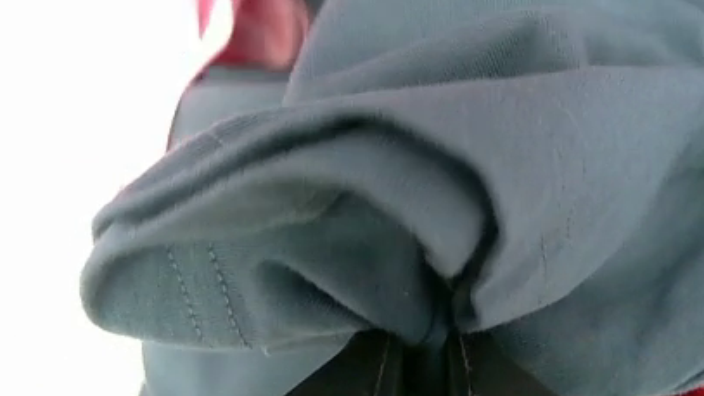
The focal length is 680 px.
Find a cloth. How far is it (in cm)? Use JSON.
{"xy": [537, 132], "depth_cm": 10.7}
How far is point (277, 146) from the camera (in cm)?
10.3
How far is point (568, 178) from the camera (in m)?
0.11
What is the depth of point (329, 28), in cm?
13.0
